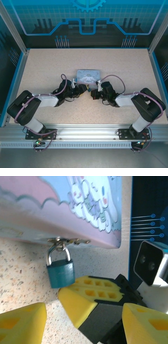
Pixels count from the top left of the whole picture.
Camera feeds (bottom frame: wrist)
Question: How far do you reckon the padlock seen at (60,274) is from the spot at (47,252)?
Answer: The distance is about 0.022 metres.

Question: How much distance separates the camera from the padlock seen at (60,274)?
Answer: About 0.124 metres from the camera.

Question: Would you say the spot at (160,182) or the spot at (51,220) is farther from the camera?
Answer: The more distant is the spot at (160,182).

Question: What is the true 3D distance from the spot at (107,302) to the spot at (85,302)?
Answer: About 0.020 metres.

